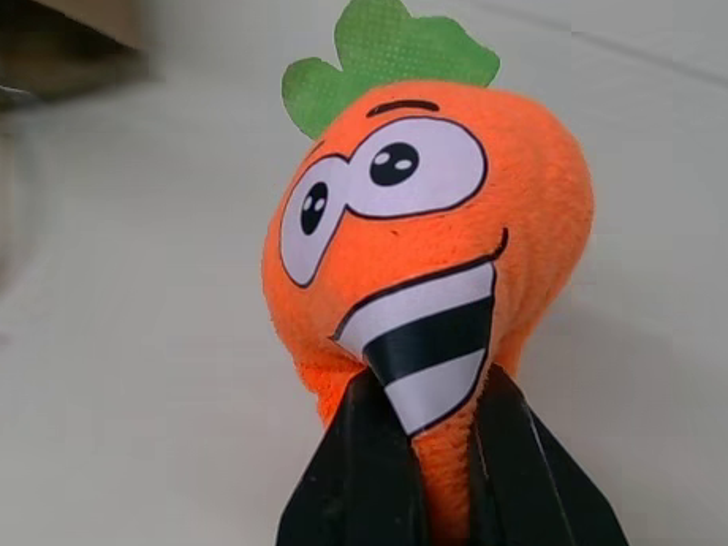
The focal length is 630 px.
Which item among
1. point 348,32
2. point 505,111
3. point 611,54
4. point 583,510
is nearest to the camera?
point 583,510

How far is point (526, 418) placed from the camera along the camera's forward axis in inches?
2.85

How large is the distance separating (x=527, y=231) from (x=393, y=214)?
1.8 centimetres

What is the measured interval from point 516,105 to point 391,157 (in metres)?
0.021

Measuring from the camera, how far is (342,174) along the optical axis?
91 mm

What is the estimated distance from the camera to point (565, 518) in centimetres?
6.1

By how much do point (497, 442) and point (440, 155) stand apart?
0.038 m

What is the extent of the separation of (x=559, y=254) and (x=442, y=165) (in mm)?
20

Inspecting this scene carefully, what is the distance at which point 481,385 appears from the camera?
0.242 feet

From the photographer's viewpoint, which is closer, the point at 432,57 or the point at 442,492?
the point at 442,492

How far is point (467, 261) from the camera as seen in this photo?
76 mm

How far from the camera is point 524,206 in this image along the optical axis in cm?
8.2

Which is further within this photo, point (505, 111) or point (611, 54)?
point (611, 54)

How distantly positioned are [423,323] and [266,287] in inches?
1.52

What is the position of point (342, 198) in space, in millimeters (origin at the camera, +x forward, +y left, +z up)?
(88, 3, 10)

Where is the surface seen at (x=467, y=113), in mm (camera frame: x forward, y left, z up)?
(90, -15, 23)

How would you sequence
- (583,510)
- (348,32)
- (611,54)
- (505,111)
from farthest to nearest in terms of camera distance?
(611,54) > (348,32) > (505,111) > (583,510)

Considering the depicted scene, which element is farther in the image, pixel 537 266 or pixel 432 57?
pixel 432 57

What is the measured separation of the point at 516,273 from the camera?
0.079 m

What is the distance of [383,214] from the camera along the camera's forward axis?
0.268 feet

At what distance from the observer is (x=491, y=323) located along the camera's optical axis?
0.245 ft

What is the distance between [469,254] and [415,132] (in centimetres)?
2.1

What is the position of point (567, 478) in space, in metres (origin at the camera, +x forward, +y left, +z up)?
(0.065, -0.022, -0.022)
